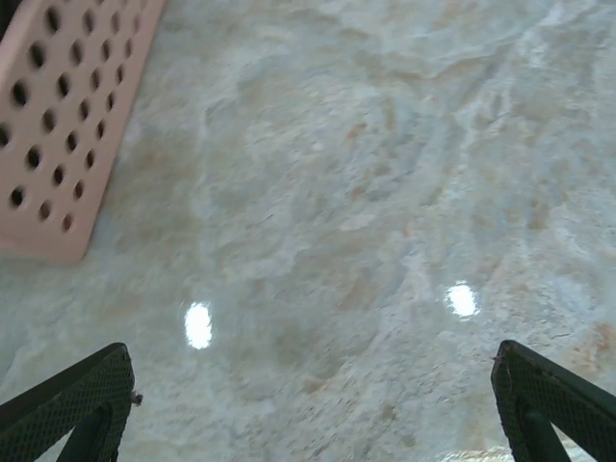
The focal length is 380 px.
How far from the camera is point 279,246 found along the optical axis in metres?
0.179

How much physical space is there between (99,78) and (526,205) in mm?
207

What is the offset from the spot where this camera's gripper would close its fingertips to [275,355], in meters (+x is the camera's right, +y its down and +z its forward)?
(-0.015, 0.020, 0.070)

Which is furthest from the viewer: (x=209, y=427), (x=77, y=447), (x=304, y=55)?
(x=304, y=55)

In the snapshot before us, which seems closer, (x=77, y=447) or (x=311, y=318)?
(x=77, y=447)

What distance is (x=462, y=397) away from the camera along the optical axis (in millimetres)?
161

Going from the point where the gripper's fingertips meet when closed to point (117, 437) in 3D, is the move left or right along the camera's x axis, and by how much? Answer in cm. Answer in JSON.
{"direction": "left", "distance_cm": 4.6}

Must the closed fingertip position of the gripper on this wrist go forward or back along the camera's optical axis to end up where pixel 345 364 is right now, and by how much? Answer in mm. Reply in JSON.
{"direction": "forward", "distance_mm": 69}

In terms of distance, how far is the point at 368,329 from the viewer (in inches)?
6.64

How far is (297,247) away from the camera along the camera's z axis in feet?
0.586

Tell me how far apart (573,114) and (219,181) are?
19.0cm

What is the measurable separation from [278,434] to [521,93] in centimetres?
21.0

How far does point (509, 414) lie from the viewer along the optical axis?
0.288 ft

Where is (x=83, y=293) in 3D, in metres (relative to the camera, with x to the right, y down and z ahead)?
(-0.103, 0.027, 0.172)

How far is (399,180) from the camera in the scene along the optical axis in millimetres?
188

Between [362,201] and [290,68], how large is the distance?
8.5 cm

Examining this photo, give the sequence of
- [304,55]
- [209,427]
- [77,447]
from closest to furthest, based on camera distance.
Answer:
[77,447] → [209,427] → [304,55]

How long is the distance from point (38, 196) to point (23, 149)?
1.9 centimetres

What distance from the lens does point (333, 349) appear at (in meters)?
0.166

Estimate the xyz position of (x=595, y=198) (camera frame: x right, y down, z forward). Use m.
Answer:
(0.144, -0.018, 0.187)

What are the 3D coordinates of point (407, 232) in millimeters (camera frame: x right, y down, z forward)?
(48, -1, 181)

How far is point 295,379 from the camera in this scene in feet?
0.534

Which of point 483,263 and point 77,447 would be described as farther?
point 483,263

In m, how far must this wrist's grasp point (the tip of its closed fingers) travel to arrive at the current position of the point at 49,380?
0.057

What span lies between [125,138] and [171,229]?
0.057 m

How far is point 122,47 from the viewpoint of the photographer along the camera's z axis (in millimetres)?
175
